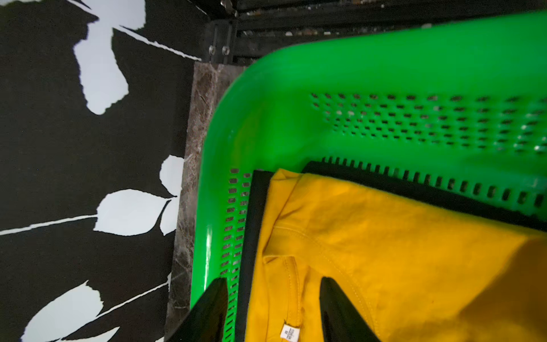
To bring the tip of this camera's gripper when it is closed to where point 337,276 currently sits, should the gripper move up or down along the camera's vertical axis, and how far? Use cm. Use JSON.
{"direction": "down", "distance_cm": 2.1}

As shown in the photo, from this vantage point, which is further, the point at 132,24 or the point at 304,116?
the point at 132,24

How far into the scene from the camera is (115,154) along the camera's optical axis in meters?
0.237

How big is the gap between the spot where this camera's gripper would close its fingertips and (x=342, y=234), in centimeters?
7.6

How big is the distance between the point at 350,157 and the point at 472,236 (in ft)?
0.279

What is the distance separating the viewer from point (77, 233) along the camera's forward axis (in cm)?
23.4

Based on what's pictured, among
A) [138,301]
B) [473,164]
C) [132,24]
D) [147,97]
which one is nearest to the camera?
[473,164]

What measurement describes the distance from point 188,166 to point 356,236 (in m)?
0.267

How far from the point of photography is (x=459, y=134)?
0.111 metres

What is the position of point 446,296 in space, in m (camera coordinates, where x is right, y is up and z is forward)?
(0.110, -0.071, 0.119)

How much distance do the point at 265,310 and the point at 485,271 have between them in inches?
6.22

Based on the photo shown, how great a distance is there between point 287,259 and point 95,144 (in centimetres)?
24.3

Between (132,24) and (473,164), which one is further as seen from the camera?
(132,24)

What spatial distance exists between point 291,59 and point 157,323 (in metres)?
0.504

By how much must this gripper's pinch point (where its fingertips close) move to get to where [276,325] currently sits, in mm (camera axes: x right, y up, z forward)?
(4, -78, 81)

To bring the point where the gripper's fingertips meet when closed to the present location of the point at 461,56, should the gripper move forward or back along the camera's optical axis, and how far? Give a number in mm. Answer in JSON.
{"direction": "back", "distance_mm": 25}

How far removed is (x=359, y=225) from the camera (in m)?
0.143

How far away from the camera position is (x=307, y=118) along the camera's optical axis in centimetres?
13.7

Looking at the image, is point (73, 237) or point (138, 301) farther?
point (138, 301)

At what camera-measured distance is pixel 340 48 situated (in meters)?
0.084

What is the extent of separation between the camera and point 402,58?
3.05 inches

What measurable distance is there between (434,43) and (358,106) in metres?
0.042

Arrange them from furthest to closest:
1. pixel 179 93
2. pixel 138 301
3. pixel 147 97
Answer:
pixel 138 301 → pixel 179 93 → pixel 147 97

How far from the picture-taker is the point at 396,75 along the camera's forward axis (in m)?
0.082

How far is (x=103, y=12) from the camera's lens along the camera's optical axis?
188 mm

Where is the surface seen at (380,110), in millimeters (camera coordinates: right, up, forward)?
(62, 34, 109)

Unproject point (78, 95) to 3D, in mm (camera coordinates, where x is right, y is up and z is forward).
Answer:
(-195, 76, 194)
